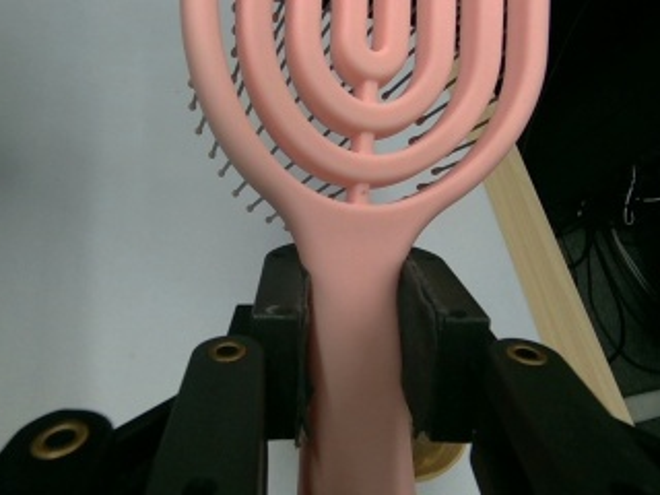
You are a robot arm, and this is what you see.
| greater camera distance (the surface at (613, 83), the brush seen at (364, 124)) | the surface at (613, 83) |
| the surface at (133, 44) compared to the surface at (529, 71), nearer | the surface at (529, 71) |
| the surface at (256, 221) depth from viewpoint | 33.8 cm |
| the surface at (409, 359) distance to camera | 8.5 cm |
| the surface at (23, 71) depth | 31.4 cm |
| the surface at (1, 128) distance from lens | 29.1 cm |
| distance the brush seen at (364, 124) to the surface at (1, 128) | 31.4 cm |
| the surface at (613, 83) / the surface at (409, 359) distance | 135.5 cm |
